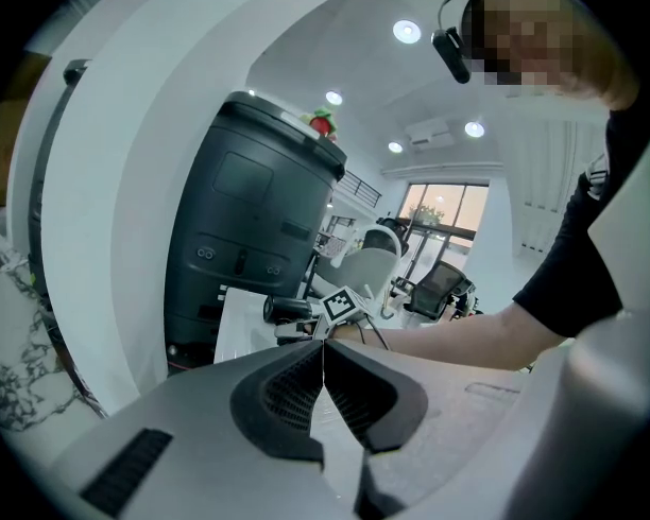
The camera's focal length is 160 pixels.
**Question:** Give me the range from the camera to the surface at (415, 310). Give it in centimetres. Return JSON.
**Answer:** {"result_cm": 151.9}

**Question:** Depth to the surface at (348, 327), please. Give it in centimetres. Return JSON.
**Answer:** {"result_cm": 26.9}

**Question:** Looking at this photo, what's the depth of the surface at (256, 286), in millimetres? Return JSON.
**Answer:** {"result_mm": 568}

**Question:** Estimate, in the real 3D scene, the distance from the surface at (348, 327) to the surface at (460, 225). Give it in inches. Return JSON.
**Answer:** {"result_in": 230.8}

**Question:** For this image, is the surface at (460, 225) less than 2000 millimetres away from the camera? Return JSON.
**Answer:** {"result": false}

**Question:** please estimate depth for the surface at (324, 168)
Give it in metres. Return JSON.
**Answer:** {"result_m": 0.543}

